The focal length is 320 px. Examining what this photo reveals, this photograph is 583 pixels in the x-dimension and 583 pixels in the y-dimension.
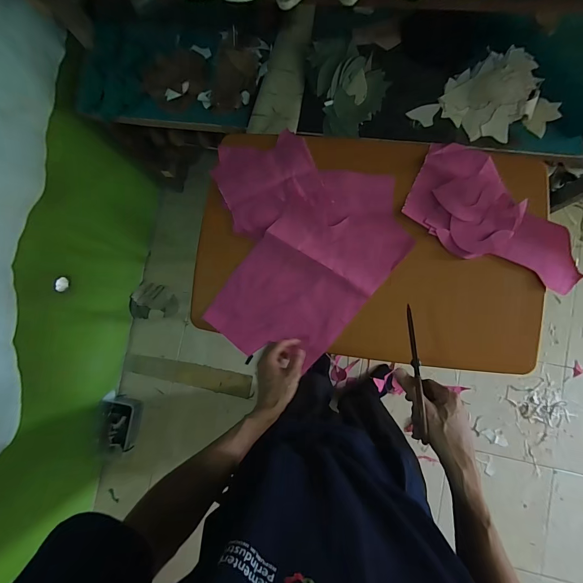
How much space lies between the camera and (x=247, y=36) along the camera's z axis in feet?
2.81

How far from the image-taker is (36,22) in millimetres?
825

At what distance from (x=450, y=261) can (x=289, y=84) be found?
0.59 metres

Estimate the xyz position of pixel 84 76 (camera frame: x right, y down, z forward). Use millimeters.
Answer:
(-610, -633, 940)

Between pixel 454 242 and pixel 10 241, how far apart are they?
113.7 centimetres

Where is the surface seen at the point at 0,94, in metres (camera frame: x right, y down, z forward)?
(-0.707, -0.478, 0.777)

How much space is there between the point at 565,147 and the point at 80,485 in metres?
2.07

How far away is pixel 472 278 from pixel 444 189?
207 mm

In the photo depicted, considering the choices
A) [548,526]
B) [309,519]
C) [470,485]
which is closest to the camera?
[309,519]

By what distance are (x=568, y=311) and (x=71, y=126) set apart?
1.96 metres

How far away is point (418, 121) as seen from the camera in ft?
2.71

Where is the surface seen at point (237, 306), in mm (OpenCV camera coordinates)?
(-116, 32, 691)

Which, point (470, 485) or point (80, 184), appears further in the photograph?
point (80, 184)

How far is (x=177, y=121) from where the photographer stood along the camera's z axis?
2.973ft

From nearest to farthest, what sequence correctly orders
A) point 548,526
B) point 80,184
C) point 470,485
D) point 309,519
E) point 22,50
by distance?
point 309,519 < point 470,485 < point 22,50 < point 80,184 < point 548,526

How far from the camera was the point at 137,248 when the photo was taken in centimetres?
144.3

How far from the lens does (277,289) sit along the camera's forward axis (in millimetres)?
690

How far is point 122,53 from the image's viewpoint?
93.1 cm

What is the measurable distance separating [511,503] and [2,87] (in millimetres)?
2153

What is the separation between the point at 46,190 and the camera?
956 millimetres

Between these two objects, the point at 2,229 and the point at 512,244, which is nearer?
the point at 512,244

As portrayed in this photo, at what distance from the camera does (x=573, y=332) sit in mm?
1336

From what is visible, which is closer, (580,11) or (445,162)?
(445,162)
